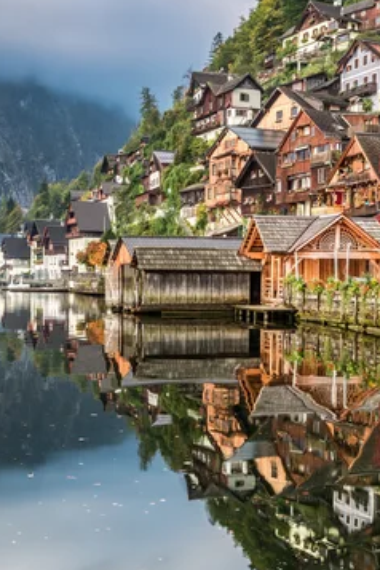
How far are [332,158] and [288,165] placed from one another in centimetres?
622

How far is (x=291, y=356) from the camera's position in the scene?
27.9 metres

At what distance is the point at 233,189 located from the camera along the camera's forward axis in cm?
7578

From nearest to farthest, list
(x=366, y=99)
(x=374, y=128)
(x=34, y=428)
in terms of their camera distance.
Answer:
(x=34, y=428)
(x=374, y=128)
(x=366, y=99)

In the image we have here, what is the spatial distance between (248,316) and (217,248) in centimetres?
563

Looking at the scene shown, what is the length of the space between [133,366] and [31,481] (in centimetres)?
1362

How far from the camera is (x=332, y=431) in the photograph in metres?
15.1

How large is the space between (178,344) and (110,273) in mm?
25885

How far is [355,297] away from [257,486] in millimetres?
25698

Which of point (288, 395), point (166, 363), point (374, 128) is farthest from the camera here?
point (374, 128)

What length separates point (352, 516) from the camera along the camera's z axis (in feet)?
33.6

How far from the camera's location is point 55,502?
11.3 meters

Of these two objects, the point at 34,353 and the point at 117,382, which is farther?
the point at 34,353

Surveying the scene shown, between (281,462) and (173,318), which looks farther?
(173,318)

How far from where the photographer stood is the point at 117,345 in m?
32.8

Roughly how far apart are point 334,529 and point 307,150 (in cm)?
5804

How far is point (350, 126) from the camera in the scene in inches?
2570

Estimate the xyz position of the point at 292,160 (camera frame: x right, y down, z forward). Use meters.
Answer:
(8.92, -10.77, 67.44)

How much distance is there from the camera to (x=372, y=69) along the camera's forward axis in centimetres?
8002

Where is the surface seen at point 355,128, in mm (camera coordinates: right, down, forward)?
(13428, -12695, 63464)

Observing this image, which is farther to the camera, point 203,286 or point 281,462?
point 203,286

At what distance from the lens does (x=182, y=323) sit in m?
43.8

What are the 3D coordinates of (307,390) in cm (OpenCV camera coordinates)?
(310, 279, 2024)
